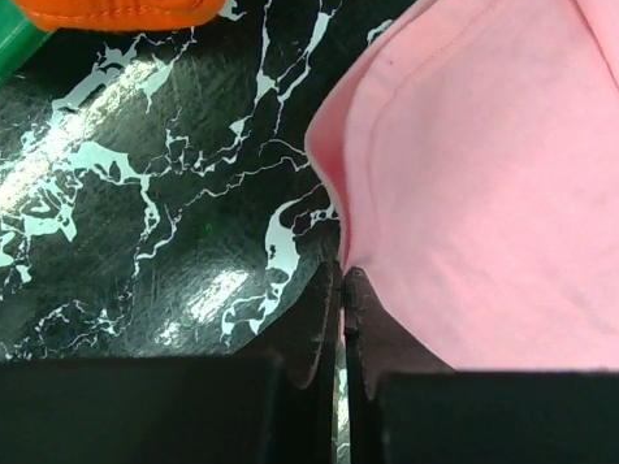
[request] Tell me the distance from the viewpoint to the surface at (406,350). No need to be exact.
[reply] I'd estimate 4 inches.
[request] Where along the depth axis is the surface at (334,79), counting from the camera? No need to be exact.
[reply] Roughly 8 inches.
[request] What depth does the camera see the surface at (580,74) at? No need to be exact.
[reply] Roughly 9 inches.
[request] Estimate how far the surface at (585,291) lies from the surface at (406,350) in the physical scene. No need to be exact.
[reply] roughly 8 inches
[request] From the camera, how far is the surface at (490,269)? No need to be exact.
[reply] 9 inches, roughly.
